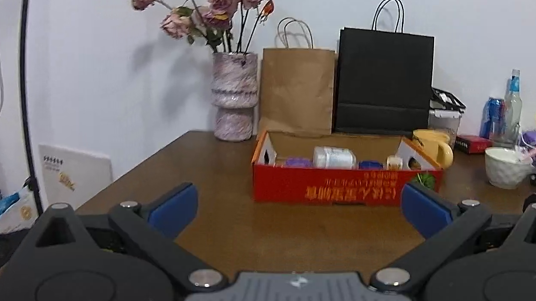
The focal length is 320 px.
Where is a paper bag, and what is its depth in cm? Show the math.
Position in the image: (297, 90)
Edges: (261, 74), (334, 78)
Size in the image = sqrt((334 - 261)^2 + (78 - 74)^2) = 73 px
Actual size: about 20.8 cm
Depth = focal length * actual size / size in the image = 320 * 20.8 / 73 = 91.2 cm
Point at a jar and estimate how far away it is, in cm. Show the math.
Position in the image: (333, 157)
Edges: (313, 157), (355, 158)
Size in the image = sqrt((355 - 313)^2 + (158 - 157)^2) = 42 px
Actual size: about 9.1 cm
Depth = focal length * actual size / size in the image = 320 * 9.1 / 42 = 69.3 cm
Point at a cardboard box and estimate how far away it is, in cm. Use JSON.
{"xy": [347, 190], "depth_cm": 51.2}
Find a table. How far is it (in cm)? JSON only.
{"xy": [216, 205], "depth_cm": 49.1}
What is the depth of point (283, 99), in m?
0.889
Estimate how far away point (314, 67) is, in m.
0.873
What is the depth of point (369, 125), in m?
0.837
